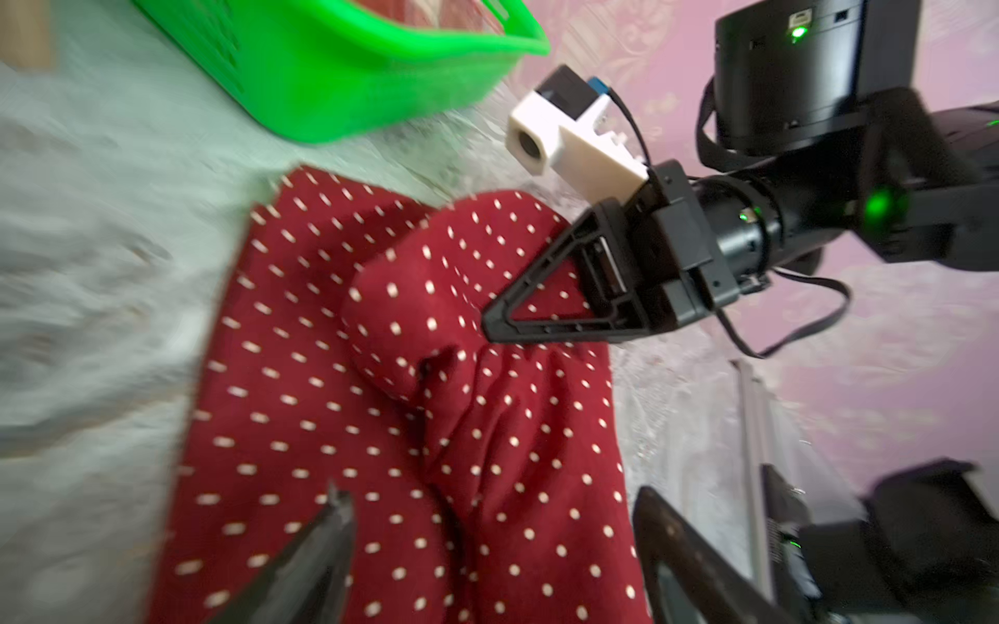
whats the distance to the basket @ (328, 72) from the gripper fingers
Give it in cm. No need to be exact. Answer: 20 cm
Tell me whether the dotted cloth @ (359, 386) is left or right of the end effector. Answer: left
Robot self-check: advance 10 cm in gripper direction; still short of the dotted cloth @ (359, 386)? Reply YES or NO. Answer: NO
